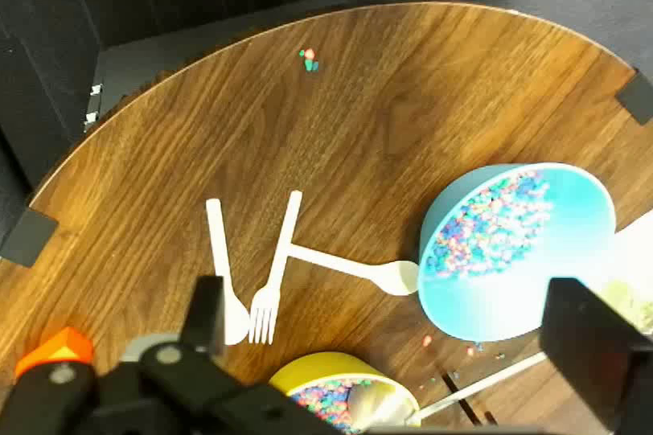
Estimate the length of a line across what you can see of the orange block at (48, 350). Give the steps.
Physical span ≈ 5.9 cm
Endpoints: (25, 356), (90, 342)
Span in pixels = √((90 − 25)² + (356 − 342)²) = 66 px
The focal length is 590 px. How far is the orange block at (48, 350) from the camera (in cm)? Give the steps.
Depth = focal length × physical span / span in pixels = 590 × 5.9 / 66 = 52.7 cm
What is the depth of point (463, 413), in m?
0.67
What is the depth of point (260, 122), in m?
0.45
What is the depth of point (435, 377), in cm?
64.2
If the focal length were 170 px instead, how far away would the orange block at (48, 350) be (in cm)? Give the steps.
Depth = focal length × physical span / span in pixels = 170 × 5.9 / 66 = 15.2 cm
